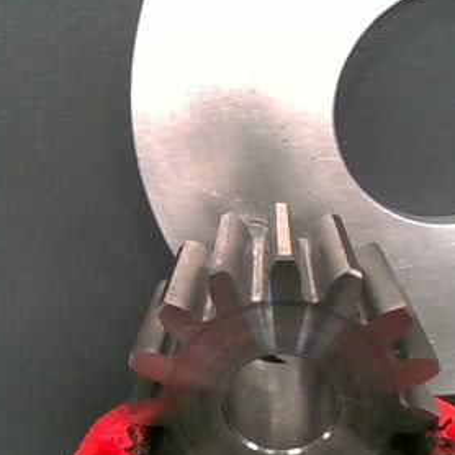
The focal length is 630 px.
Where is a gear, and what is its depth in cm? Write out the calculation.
Pixel: (283, 344)
Edge pixels: (171, 434), (405, 296)
Apparent size = sqrt((405 - 171)^2 + (434 - 296)^2) = 272 px
Actual size ≈ 3.6 cm
Depth = focal length * actual size / apparent size = 630 * 3.6 / 272 = 8.3 cm
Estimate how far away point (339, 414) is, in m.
0.083
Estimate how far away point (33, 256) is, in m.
0.153
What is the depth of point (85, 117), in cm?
14.2
